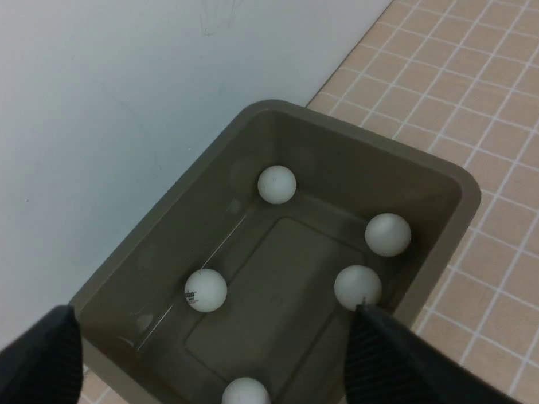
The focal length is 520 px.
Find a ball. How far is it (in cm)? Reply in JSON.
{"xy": [276, 182], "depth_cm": 52.2}
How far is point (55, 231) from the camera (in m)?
0.376
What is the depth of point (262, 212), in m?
0.547
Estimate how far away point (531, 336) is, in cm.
42.9
